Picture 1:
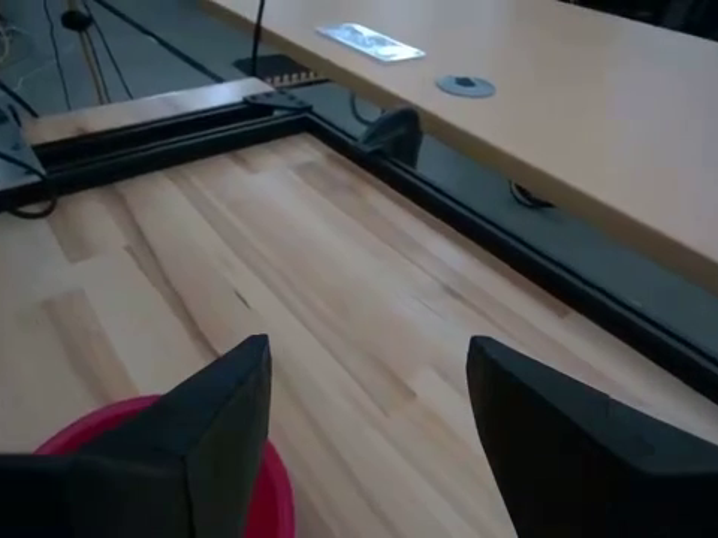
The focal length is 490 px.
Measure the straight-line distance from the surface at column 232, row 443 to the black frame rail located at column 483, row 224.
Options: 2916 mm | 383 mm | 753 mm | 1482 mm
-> 383 mm
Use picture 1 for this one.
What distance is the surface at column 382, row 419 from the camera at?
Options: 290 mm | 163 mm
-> 290 mm
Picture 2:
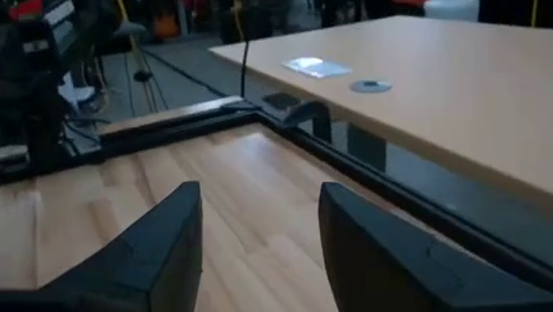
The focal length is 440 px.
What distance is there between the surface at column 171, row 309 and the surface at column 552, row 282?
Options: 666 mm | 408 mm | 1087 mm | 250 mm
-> 408 mm
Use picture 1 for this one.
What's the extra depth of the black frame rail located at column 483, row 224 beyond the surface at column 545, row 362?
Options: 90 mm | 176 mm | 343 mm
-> 90 mm
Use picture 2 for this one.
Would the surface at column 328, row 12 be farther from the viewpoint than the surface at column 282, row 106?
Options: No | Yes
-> Yes
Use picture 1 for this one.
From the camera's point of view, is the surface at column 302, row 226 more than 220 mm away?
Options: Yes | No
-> Yes
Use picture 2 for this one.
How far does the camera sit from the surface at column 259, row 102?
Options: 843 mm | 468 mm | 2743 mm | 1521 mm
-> 843 mm
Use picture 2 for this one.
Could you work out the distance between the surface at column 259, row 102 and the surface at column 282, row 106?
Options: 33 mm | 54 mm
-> 54 mm
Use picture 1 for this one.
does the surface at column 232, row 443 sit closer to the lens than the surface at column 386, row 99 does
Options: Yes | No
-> Yes
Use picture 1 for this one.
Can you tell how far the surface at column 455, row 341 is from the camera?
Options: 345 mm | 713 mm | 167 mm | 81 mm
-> 345 mm
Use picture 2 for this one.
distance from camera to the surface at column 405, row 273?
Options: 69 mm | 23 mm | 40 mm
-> 69 mm
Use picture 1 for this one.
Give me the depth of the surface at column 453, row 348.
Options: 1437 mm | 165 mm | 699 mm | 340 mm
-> 340 mm
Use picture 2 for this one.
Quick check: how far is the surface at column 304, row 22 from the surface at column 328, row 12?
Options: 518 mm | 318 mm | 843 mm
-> 518 mm
